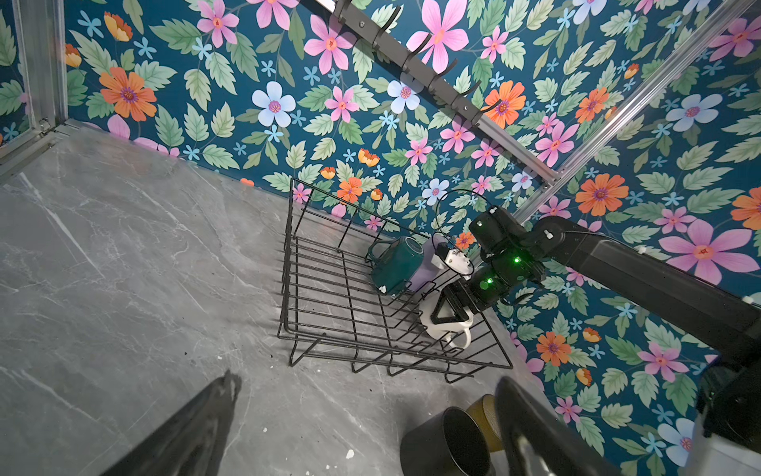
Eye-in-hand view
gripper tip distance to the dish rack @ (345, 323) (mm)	429
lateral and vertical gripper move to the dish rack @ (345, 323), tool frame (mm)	34 to the left, then 272 down
